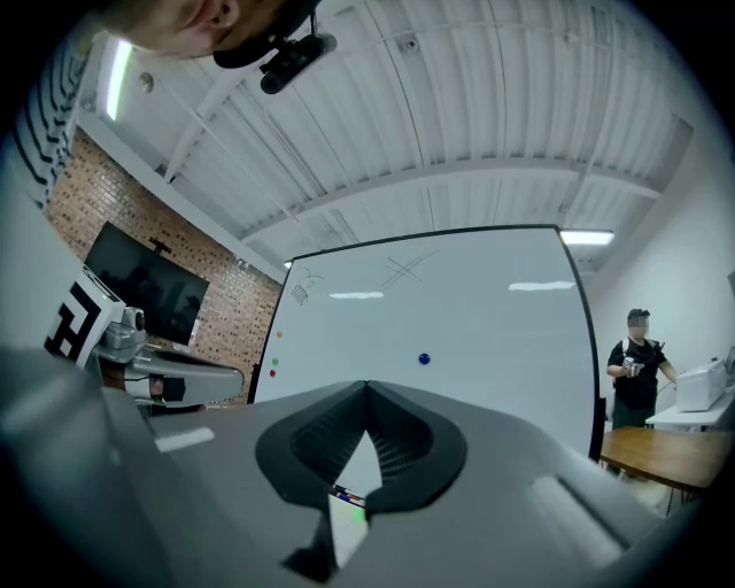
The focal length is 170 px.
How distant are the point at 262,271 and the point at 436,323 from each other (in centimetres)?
277.6

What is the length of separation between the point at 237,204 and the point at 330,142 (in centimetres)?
148.9

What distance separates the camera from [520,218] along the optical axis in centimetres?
164.3

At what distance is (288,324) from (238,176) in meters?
1.974

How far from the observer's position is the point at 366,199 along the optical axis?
1.598 metres

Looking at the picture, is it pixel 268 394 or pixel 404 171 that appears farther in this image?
pixel 404 171

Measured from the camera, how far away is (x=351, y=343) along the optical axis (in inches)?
21.39

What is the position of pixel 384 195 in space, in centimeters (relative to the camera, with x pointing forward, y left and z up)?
(169.1, -15.9, 101.2)

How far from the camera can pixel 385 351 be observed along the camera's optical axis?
1.616 ft

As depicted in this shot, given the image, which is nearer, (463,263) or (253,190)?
(463,263)

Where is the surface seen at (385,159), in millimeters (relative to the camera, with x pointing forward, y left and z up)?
(1363, -149, 1218)

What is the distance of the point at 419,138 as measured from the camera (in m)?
1.165

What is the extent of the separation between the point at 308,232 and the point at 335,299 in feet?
5.682

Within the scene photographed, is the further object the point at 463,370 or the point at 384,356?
the point at 384,356

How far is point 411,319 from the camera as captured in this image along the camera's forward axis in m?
0.503

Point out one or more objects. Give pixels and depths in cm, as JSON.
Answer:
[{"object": "small round blue magnet", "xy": [425, 358], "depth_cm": 43.9}]

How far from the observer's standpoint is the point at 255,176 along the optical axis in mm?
1481

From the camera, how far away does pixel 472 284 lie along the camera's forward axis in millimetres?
473
